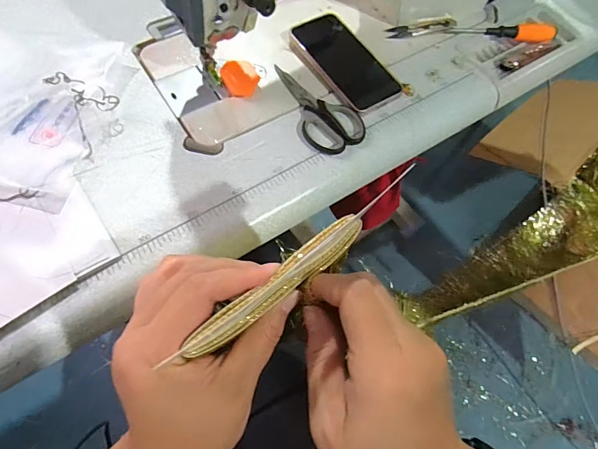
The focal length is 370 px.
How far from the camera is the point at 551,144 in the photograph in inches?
35.00

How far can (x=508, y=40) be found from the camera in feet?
1.748

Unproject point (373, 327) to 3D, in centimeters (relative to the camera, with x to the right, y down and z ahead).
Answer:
(3.5, 4.9, 17.5)

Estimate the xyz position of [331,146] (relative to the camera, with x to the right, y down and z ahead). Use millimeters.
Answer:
(36, -88, 416)

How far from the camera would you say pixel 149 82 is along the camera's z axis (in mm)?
438

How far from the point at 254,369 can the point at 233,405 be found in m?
0.020

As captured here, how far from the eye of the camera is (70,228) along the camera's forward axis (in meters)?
0.349

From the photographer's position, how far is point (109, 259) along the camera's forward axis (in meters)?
0.340

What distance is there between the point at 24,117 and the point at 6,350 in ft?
0.775

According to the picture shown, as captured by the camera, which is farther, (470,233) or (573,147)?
(470,233)

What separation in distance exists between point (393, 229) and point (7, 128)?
1.063m

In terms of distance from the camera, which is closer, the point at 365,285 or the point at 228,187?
the point at 365,285

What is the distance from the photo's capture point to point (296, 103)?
438mm

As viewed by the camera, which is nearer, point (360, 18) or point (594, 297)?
point (360, 18)

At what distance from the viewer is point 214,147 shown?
15.91 inches

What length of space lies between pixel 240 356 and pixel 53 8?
1.715 ft

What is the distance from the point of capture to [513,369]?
102.7cm

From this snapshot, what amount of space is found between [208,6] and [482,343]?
3.553 ft

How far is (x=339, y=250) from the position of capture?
22.7cm

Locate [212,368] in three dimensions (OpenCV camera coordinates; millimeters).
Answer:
(-45, 75, 193)

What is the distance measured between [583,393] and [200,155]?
1.175m

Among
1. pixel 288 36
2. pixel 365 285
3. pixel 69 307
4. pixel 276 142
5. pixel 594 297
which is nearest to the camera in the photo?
pixel 365 285

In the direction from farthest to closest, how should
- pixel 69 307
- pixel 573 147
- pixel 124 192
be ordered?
pixel 573 147 → pixel 124 192 → pixel 69 307
